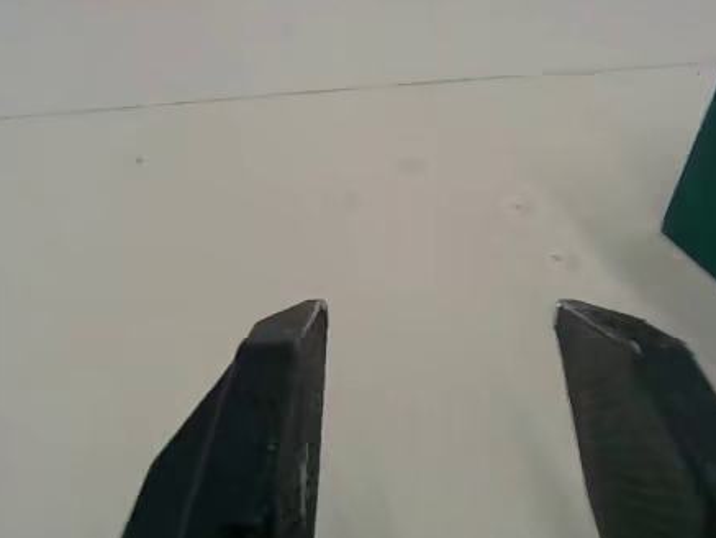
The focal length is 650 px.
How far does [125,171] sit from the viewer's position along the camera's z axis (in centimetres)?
27.8

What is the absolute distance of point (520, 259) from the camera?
23.7 cm

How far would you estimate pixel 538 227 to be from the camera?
252mm

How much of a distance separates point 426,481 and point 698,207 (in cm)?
14.3

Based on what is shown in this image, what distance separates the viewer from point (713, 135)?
0.215 metres

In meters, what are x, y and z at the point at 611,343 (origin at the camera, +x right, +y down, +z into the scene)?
(0.031, 0.009, 0.077)

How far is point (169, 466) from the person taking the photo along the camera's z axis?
0.213ft

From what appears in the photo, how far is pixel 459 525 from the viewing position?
0.155 m

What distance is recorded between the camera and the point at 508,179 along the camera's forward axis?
0.907 ft

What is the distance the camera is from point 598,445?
81mm

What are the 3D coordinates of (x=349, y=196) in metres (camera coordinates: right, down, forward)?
(-0.003, -0.030, 0.265)

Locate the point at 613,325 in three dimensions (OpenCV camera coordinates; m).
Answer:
(0.033, 0.007, 0.081)

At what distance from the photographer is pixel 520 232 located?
0.249 metres
